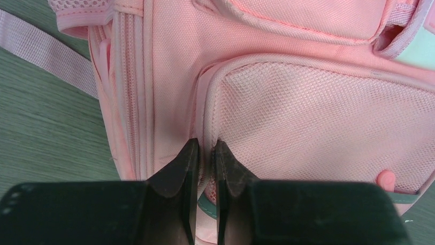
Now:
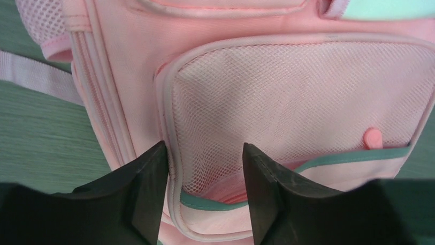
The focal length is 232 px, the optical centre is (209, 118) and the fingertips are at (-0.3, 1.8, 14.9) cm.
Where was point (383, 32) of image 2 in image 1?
[423, 80]
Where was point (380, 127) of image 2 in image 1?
[395, 170]
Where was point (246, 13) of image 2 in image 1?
[316, 36]
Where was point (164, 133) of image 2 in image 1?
[199, 133]
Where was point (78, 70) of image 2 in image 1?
[115, 55]
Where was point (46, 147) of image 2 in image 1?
[24, 128]
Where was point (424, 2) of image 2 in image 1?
out of view
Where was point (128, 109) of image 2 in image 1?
[159, 107]
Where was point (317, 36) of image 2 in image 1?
[363, 71]
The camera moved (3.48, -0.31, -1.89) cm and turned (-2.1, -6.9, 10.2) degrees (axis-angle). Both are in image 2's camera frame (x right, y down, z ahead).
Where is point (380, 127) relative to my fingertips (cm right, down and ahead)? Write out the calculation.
Same point in image 1: (395, 170)
Lens distortion: small
With the camera's turn undone = (395, 170) rotated by (2.1, 6.9, -10.2) degrees = (451, 127)
Parallax in x = 451 − 380 = 71 px
Pixels from centre = 451 − 209 = 242 px
Depth = (focal length × move right − pixels from centre × move ahead) ÷ parallax = (232 × 3.48 − 242 × (-1.89)) ÷ 71 = (807.36 − (-457.38)) ÷ 71 = 1264.74 ÷ 71 = 17.8 cm
Right of the camera ≈ 13.3 cm
Down from the camera ≈ 0.7 cm
From the fingertips = (right, down, depth) − fingertips = (13.3, 0.7, 17.8) − (-0.3, 1.8, 14.9) = (13.6, -1.1, 2.9) cm
Between the fingers? no
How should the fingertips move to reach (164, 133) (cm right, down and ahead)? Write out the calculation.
Same point in image 1: (199, 133)
Lens distortion: small
With the camera's turn undone = (199, 133) rotated by (2.1, 6.9, -10.2) degrees = (229, 124)
Parallax in x = 229 − 164 = 65 px
Pixels from centre = 229 − 209 = 20 px
Depth = (focal length × move right − pixels from centre × move ahead) ÷ parallax = (232 × 3.48 − 20 × (-1.89)) ÷ 65 = (807.36 − (-37.8)) ÷ 65 = 845.16 ÷ 65 = 13.0 cm
Right of the camera = (x − centre x) × depth ÷ focal length = (164 − 209) × 13.0 ÷ 232 = -2.5 cm
Down from the camera = (y − centre y) × depth ÷ focal length = (133 − 118) × 13.0 ÷ 232 = 0.8 cm
From the fingertips = (right, down, depth) − fingertips = (-2.5, 0.8, 13.0) − (-0.3, 1.8, 14.9) = (-2.2, -1.0, -1.9) cm
Between the fingers? no
